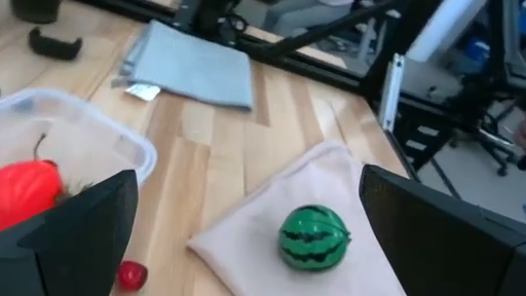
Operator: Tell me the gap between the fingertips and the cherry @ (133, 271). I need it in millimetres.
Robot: About 173 mm.
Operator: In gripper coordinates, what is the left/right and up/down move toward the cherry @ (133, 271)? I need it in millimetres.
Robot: 72 mm to the left and 128 mm down.
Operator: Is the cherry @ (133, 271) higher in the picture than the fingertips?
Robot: No.
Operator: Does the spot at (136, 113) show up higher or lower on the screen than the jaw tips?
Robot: Higher.
